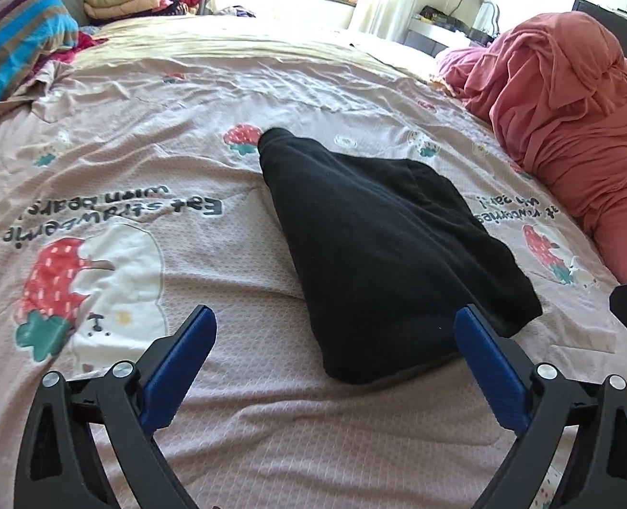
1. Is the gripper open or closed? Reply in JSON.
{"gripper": "open"}
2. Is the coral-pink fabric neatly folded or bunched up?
Bunched up
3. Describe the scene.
A piece of black fabric lies on a bed covered with a pale pinkish sheet printed with strawberries, white cartoon animals and lettering. A heap of coral-pink fabric sits at the right, and a striped item is at the upper left. Two gripper fingers with blue pads reach in from the bottom.
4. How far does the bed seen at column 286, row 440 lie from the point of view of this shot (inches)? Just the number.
5.9
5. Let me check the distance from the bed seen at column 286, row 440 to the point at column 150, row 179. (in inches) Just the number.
10.8
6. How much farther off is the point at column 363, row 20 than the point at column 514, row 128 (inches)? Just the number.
62.3
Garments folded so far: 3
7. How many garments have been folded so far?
3 garments
